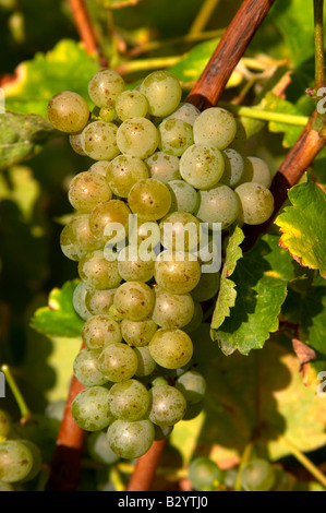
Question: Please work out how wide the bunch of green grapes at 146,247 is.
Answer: approx. 70 mm

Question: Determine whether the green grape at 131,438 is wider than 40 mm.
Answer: no

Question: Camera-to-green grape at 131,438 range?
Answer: approx. 282 mm

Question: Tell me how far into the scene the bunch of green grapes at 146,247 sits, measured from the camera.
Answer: approx. 281 mm

